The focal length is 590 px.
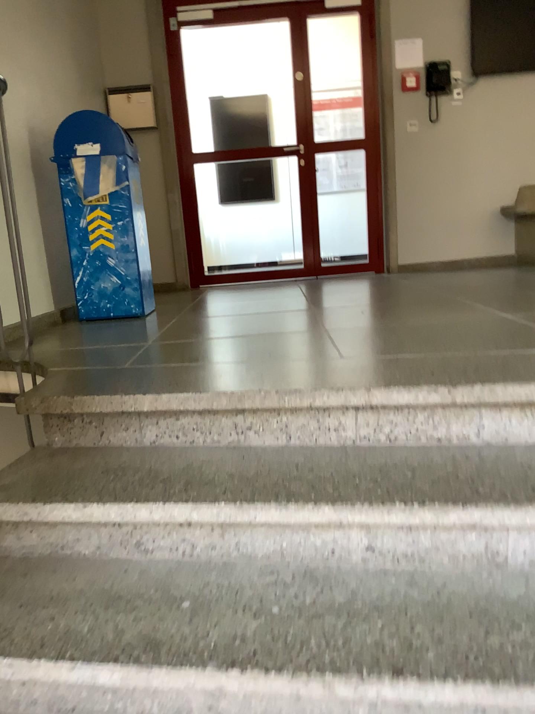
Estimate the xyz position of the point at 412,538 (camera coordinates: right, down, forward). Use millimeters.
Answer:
(316, 409, 1278)

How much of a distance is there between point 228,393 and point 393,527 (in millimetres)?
544

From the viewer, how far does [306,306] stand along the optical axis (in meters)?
3.00

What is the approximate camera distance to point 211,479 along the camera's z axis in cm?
141

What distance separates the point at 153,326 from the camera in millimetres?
2855

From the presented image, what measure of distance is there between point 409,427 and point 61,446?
3.21 feet

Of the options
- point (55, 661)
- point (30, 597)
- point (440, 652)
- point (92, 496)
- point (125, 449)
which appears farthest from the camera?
point (125, 449)

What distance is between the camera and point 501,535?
1.23 meters

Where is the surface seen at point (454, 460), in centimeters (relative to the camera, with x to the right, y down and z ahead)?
(45, 27, 142)

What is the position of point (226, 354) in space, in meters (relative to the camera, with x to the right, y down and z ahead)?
(-0.14, 0.02, 2.03)

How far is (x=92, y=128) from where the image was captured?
10.1ft

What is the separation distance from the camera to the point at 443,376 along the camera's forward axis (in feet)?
5.05

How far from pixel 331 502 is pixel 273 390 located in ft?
1.23

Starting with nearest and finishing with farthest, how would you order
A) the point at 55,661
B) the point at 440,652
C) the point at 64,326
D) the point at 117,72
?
the point at 440,652
the point at 55,661
the point at 64,326
the point at 117,72

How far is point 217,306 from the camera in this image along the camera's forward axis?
10.8 ft

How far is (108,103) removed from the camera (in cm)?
476

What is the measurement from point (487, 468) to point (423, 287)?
2221 millimetres

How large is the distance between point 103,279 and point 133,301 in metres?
0.20

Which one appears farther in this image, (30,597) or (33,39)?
(33,39)

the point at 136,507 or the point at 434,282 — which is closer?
the point at 136,507

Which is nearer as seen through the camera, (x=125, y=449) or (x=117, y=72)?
(x=125, y=449)

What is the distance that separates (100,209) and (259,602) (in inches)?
97.0

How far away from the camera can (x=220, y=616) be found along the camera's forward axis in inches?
45.9
